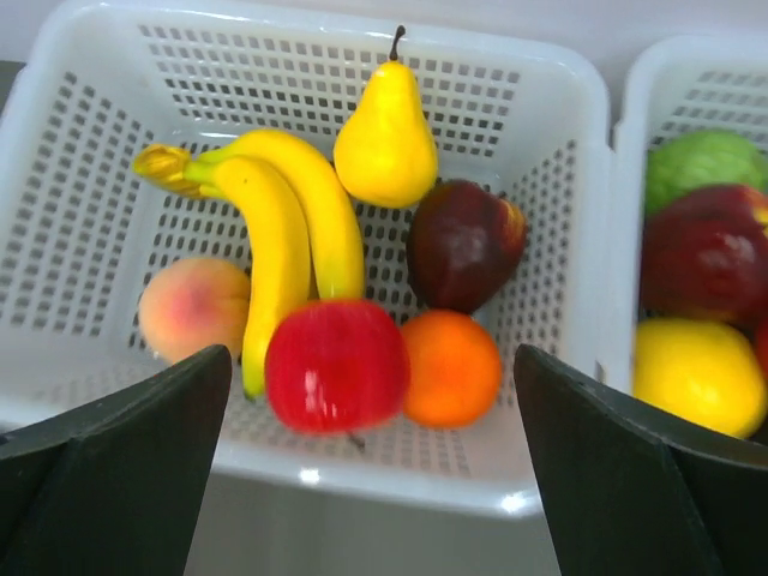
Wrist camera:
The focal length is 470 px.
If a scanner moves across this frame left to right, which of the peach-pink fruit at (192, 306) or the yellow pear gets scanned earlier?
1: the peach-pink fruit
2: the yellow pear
1
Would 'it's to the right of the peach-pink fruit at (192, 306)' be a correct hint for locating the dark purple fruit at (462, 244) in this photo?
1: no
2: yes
2
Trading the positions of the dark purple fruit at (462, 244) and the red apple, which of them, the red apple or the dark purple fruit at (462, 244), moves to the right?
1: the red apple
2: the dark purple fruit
1
